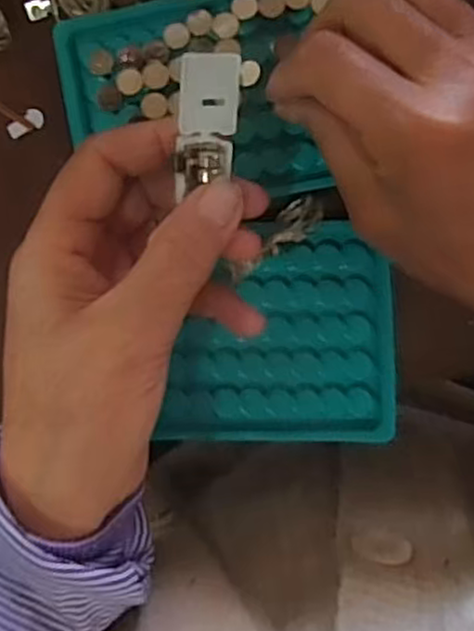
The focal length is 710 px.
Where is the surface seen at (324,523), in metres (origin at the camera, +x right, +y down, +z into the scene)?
(0.038, 0.092, 0.341)

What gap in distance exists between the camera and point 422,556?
0.322 metres

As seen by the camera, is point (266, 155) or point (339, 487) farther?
point (339, 487)

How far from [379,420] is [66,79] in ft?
0.658

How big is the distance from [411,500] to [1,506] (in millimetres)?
195

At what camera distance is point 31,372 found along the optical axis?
0.743ft

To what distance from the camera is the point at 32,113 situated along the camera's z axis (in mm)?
317

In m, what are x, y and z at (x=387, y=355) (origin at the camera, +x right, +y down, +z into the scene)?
(0.064, 0.016, 0.321)

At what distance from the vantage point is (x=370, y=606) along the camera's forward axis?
0.958ft

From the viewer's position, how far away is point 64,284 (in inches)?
8.97

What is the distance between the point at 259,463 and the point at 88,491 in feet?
0.537

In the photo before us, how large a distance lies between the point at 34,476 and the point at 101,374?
0.040 metres

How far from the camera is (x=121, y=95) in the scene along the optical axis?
29.5cm

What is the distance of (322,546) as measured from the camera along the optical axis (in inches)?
13.02

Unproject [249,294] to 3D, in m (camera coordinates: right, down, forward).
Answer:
(0.005, -0.010, 0.317)

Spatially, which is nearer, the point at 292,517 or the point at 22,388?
the point at 22,388

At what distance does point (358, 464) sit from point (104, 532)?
157 mm

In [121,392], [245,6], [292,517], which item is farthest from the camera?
[292,517]

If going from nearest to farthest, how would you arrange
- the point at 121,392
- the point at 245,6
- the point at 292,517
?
the point at 121,392
the point at 245,6
the point at 292,517

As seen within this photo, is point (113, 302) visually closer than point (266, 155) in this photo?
Yes

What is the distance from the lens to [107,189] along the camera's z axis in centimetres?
24.3

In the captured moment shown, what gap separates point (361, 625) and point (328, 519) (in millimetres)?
63

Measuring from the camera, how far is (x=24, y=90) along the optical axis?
1.038ft
